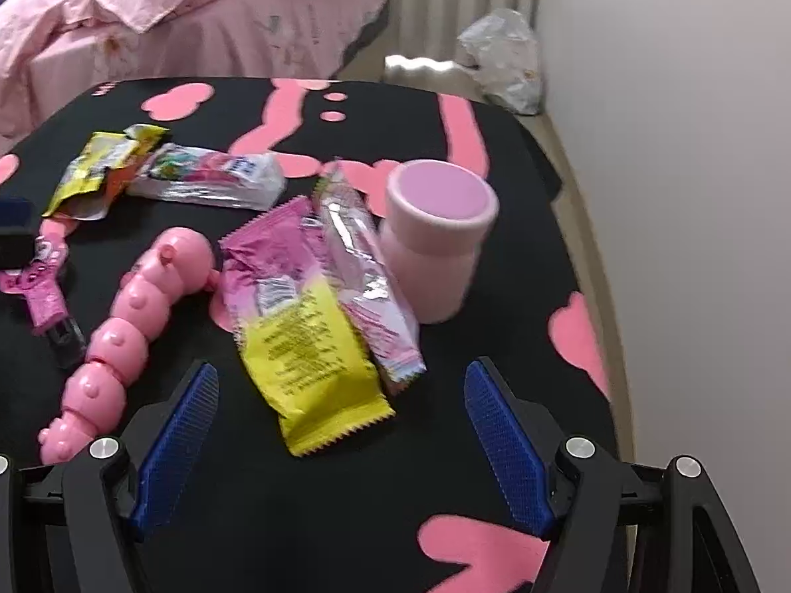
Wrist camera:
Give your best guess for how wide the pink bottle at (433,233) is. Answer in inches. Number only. 1.9
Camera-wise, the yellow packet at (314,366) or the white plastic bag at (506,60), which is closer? yellow packet
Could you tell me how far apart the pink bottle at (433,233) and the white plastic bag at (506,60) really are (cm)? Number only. 164.4
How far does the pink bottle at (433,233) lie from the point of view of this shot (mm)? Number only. 167
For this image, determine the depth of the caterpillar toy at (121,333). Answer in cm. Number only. 15.7
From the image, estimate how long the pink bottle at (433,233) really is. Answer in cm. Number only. 8.1
